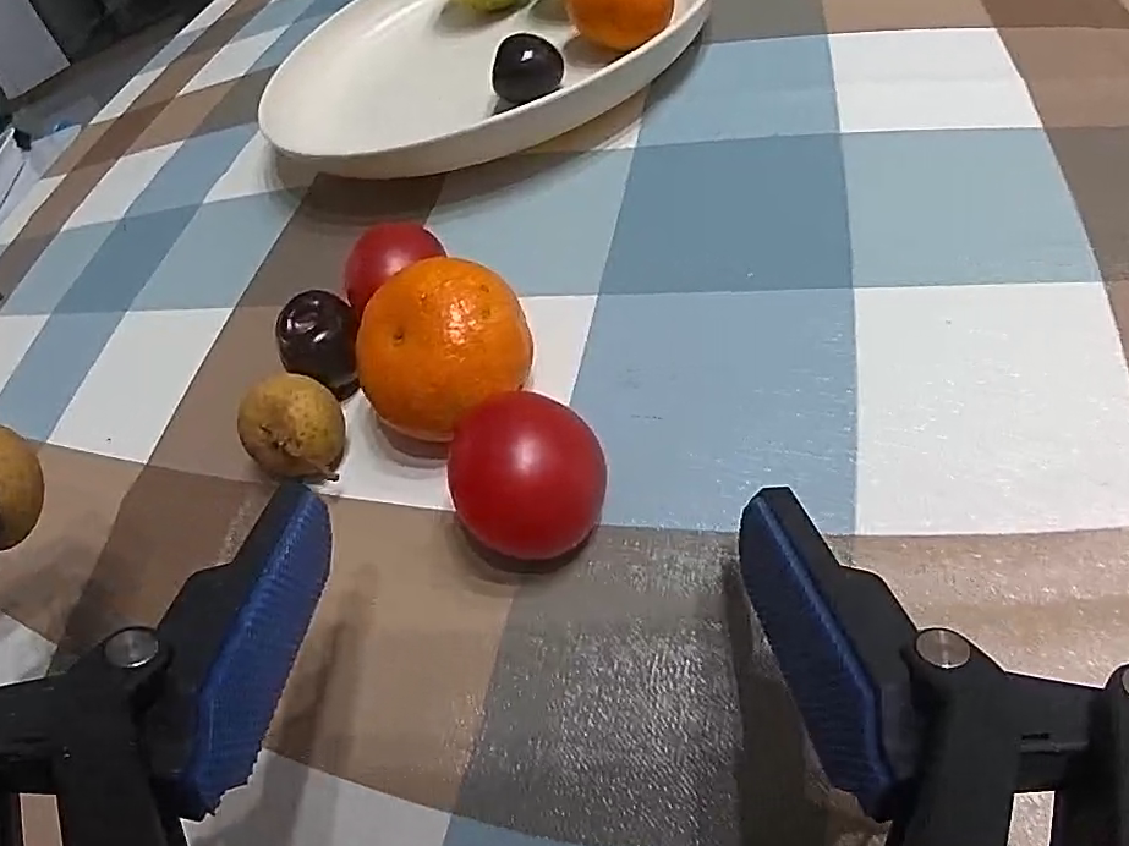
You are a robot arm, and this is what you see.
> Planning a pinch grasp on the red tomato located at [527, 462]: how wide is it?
About 3.0cm.
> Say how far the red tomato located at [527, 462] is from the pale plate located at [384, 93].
About 22.5cm.
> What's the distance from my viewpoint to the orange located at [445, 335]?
About 16.1cm.
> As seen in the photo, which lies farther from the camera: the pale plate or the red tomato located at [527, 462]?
The pale plate.
